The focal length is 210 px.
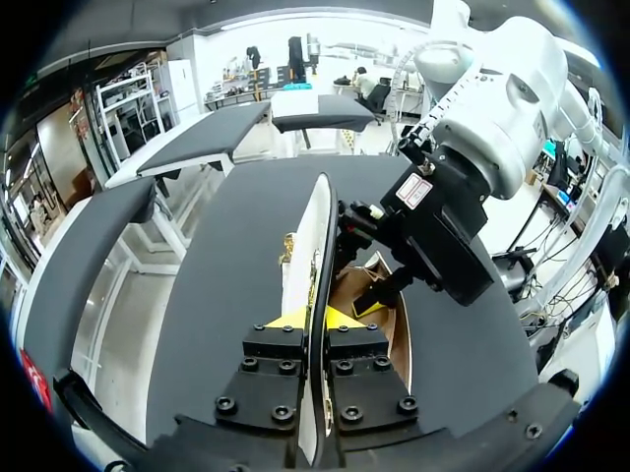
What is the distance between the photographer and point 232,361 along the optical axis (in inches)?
10.06

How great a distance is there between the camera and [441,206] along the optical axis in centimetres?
12.3

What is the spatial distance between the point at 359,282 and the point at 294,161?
57.0 cm

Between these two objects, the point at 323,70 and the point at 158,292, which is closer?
the point at 158,292

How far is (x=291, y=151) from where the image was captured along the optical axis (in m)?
1.562

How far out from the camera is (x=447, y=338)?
0.256m

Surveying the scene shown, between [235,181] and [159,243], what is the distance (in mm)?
1467

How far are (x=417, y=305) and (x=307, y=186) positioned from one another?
1.384ft

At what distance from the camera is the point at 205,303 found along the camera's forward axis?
32.8 cm

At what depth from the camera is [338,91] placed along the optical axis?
4.099 m

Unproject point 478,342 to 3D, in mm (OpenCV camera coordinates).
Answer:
(281, 186, 236)

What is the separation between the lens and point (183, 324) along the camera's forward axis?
0.295 m

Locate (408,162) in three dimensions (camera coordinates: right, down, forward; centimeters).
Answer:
(34.5, -26.4, 68.6)

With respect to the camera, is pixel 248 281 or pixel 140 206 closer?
pixel 248 281

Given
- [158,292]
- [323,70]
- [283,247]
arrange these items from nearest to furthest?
[283,247] → [158,292] → [323,70]

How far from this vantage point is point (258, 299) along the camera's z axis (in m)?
0.335

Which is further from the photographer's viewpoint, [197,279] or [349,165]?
[349,165]

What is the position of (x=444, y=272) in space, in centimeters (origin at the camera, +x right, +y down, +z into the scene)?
(8.0, 2.4, 11.0)

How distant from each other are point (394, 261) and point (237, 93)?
5730 mm

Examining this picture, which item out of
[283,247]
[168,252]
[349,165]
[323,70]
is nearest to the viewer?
[283,247]

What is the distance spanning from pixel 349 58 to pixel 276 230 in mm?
2328

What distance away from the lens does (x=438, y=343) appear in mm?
254

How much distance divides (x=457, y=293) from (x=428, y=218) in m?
0.054
